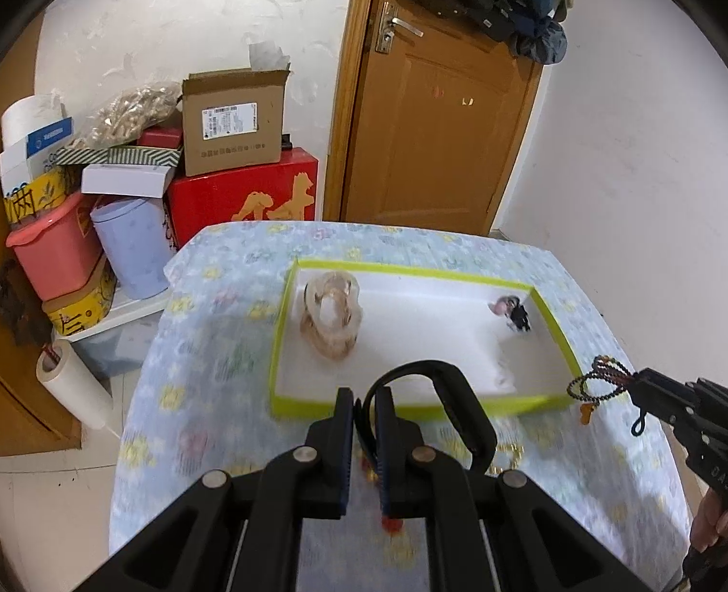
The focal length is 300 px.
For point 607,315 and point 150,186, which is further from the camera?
point 607,315

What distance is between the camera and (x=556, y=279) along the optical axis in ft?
1.35

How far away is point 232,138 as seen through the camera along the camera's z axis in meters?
0.58

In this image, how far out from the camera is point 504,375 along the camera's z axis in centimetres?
25.1

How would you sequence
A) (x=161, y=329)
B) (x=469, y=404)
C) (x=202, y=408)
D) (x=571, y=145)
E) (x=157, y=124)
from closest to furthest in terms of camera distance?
(x=469, y=404)
(x=202, y=408)
(x=161, y=329)
(x=157, y=124)
(x=571, y=145)

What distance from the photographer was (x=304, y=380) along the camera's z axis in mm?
221

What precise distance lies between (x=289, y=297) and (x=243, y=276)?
0.281 feet

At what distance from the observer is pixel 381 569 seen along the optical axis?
0.12 meters

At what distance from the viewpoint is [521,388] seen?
0.24m

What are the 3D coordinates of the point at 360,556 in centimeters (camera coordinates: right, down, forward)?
(-0.2, 15.8, 12.9)

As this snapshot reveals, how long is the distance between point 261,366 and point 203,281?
0.14 meters

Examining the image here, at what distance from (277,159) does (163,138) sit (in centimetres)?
29.8

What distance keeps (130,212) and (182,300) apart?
40.7 centimetres

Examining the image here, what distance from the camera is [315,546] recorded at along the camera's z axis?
0.13 metres

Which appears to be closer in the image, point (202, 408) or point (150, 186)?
point (202, 408)

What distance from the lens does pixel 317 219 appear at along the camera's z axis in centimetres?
103.0

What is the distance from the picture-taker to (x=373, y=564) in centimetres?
12.5

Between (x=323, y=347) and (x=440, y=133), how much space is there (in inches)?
40.12

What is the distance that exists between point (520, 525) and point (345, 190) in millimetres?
1032

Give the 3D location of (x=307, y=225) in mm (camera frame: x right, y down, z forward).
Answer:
(-78, -100, 401)

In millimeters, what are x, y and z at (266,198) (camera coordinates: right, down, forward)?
(-255, -259, 722)

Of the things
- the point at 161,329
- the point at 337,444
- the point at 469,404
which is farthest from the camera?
the point at 161,329

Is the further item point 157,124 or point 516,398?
point 157,124
